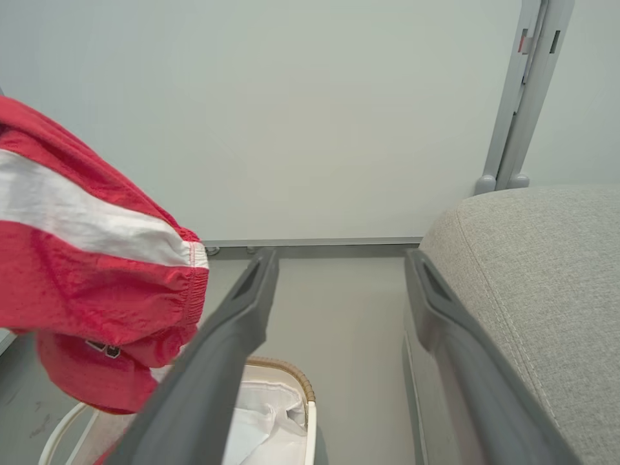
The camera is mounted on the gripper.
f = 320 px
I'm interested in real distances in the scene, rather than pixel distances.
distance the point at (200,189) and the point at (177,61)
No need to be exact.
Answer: Around 264 mm.
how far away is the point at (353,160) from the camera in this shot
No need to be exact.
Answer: Around 661 mm.
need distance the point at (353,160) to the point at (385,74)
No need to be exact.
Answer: Around 174 mm.
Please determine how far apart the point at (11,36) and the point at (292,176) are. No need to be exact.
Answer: Around 574 mm.
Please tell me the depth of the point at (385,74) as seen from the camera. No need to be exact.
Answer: Around 560 mm.
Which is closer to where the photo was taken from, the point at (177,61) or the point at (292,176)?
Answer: The point at (177,61).
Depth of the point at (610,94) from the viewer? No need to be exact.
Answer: Around 531 mm.
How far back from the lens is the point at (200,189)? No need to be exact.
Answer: Around 733 mm.
